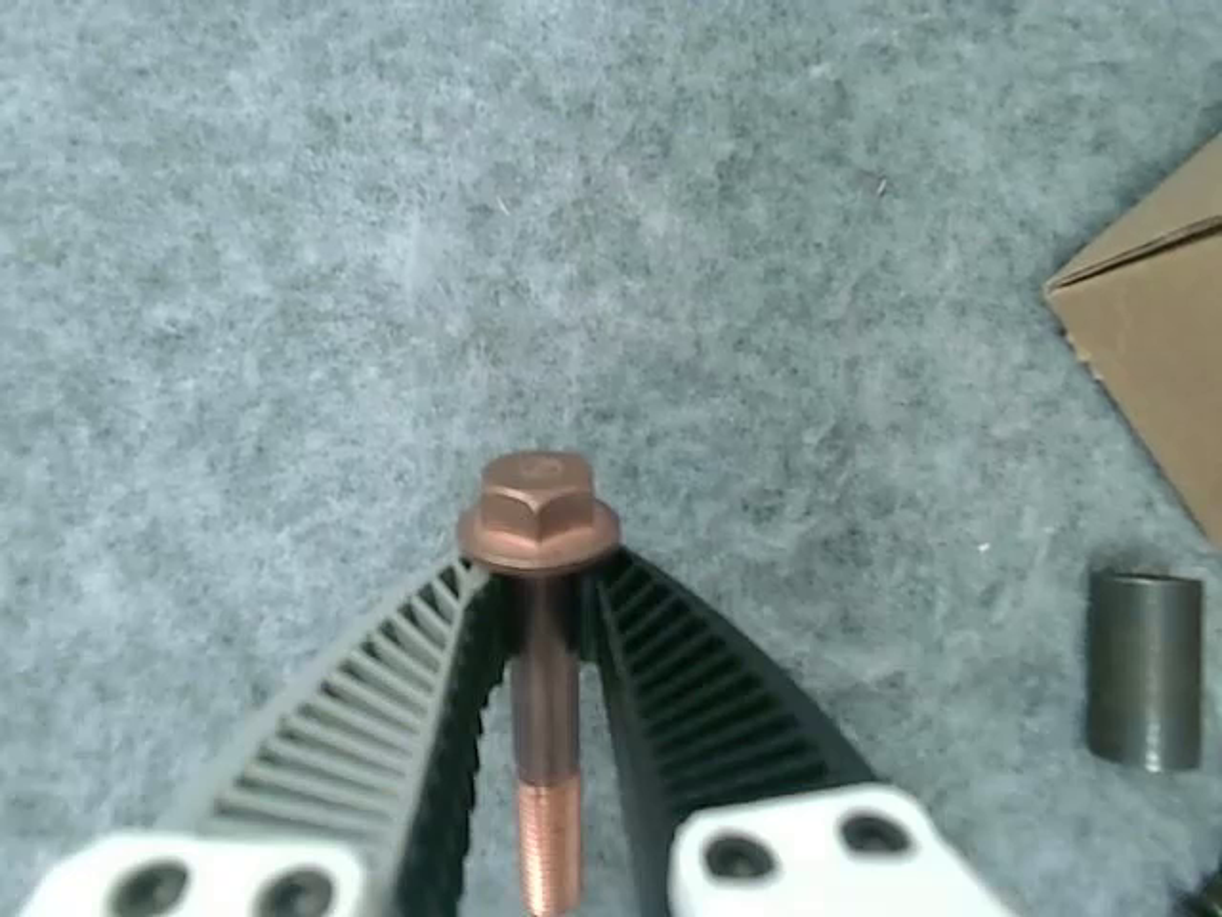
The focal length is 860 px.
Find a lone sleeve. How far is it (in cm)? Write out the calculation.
Pixel: (1146, 669)
Edges: (1142, 768), (1145, 572)
Size in the image = √((1145 − 1142)² + (768 − 572)²) = 196 px
Real size ≈ 3.5 cm
Distance from the camera = focal length × real size ÷ size in the image = 860 × 3.5 ÷ 196 = 15.4 cm
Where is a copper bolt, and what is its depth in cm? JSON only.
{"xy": [545, 633], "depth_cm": 11.8}
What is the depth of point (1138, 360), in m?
0.165
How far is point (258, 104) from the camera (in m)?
0.150
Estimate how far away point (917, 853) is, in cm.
7.0
